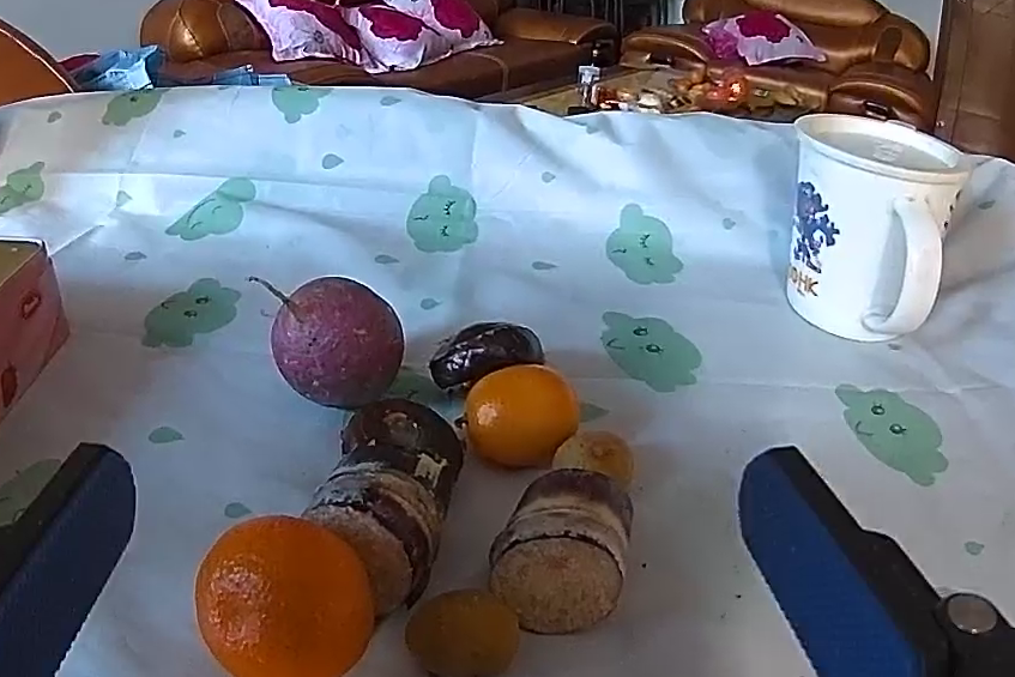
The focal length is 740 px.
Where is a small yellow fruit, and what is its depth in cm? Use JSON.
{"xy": [594, 449], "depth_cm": 23.0}
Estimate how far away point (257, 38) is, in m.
2.517
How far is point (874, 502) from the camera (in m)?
0.223
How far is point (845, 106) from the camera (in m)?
2.782
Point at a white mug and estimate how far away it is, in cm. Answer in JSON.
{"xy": [881, 189], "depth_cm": 29.2}
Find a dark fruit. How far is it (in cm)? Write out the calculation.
Position in the image: (482, 346)
Edge pixels: (429, 370), (534, 334)
Size in the image = √((534 − 429)² + (370 − 334)²) = 111 px
True size ≈ 4.3 cm
Depth = focal length × true size ÷ size in the image = 740 × 4.3 ÷ 111 = 28.7 cm
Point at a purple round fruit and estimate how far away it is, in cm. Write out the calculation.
Position in the image: (336, 331)
Edge pixels: (271, 342), (404, 342)
Size in the image = 404 − 271 = 133 px
True size ≈ 5.1 cm
Depth = focal length × true size ÷ size in the image = 740 × 5.1 ÷ 133 = 28.4 cm
